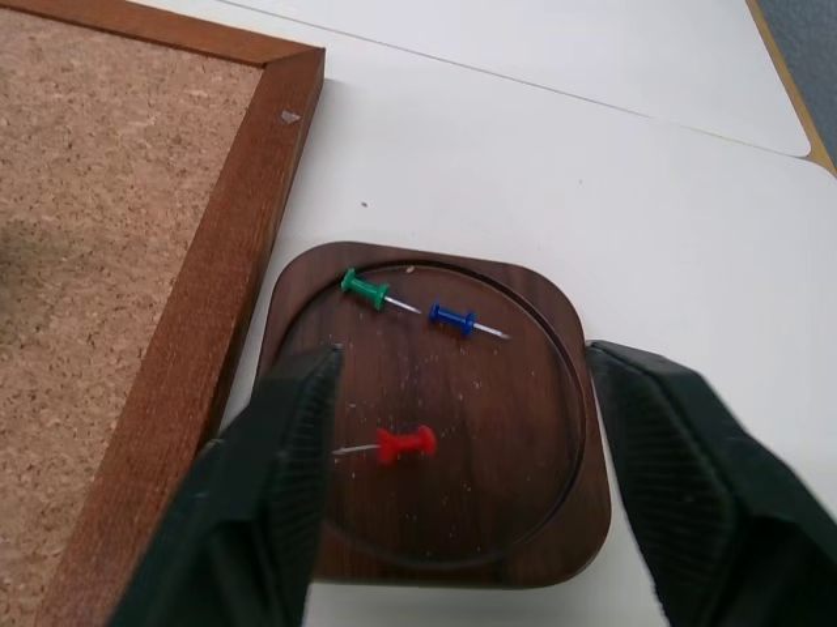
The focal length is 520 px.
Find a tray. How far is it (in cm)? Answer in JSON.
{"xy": [549, 524], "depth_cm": 12.5}
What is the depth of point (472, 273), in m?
0.16
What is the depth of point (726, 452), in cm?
6.4
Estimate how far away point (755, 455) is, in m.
0.06
